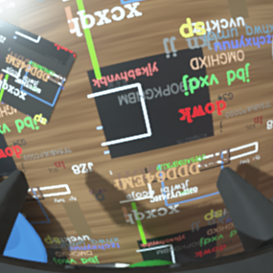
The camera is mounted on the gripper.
Report the horizontal and vertical correction that brings the gripper in line with the card.
Options: left by 7.2 cm, then up by 5.2 cm | right by 7.2 cm, then down by 5.2 cm | left by 7.2 cm, then down by 5.2 cm | right by 7.2 cm, then up by 5.2 cm
-> left by 7.2 cm, then up by 5.2 cm
How much does the wrist need to advance for the fingertips to be even with the card?
Options: 5.1 cm | 10.8 cm | 2.4 cm
-> 5.1 cm
